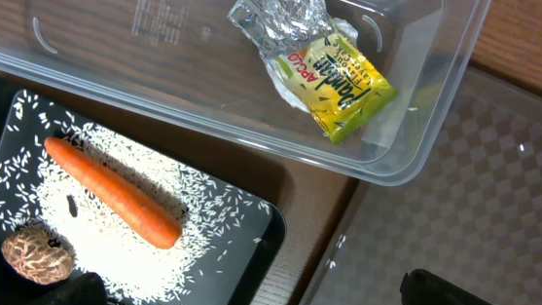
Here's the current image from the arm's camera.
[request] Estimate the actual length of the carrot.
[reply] The estimated length of the carrot is 13.8 cm.
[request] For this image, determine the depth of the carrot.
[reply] The camera is separated from the carrot by 26.1 cm.
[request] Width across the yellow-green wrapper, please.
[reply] The yellow-green wrapper has a width of 6.9 cm.
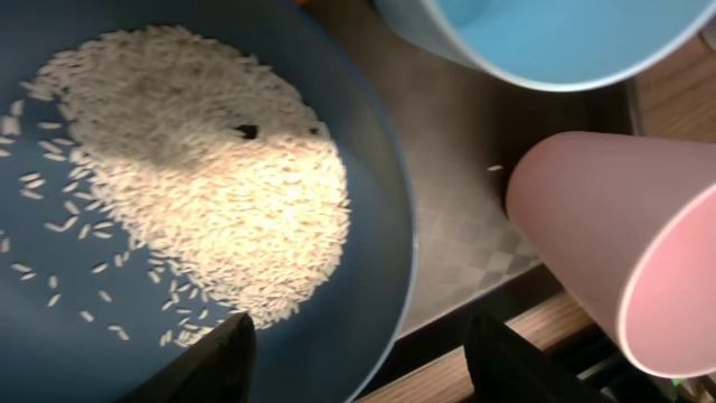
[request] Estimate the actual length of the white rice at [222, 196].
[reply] The estimated length of the white rice at [222, 196] is 13.2 cm.
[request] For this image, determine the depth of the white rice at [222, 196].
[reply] The camera is separated from the white rice at [222, 196] by 15.2 cm.
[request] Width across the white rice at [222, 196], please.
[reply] The white rice at [222, 196] has a width of 9.3 cm.
